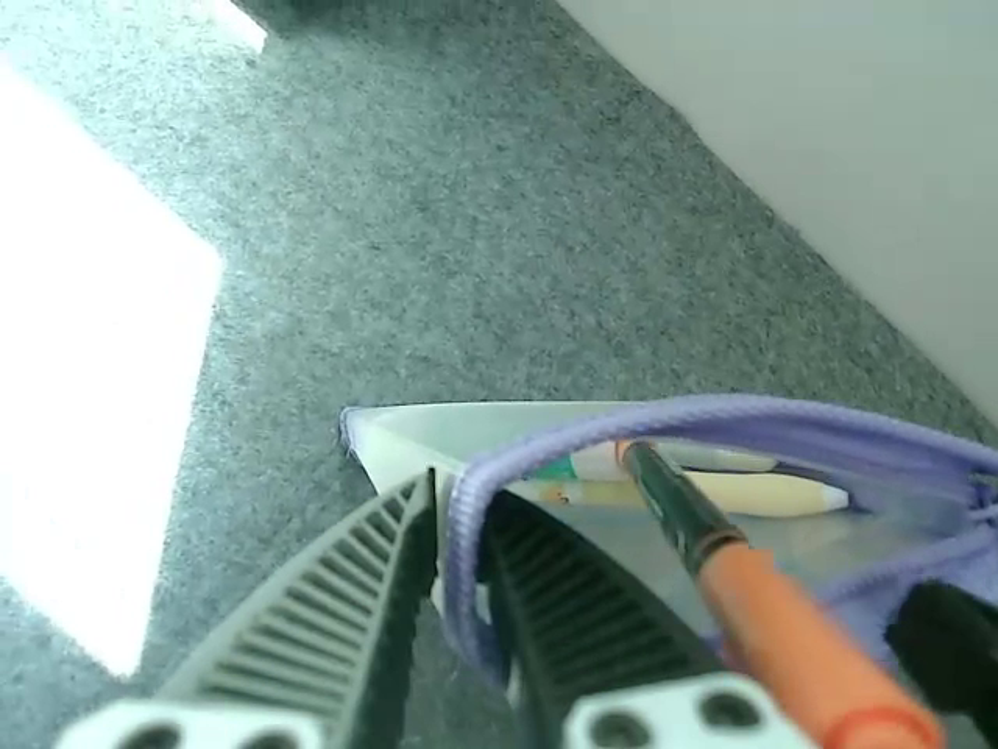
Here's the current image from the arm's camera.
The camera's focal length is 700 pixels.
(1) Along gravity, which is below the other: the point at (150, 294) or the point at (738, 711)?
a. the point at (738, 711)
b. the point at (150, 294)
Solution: b
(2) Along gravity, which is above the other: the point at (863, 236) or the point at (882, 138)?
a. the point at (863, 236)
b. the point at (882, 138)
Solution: b
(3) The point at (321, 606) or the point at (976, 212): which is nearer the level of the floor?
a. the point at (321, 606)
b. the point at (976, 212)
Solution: b
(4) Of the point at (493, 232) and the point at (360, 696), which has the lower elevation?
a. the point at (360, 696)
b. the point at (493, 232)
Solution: b
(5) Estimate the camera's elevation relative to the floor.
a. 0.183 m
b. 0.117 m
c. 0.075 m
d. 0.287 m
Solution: d
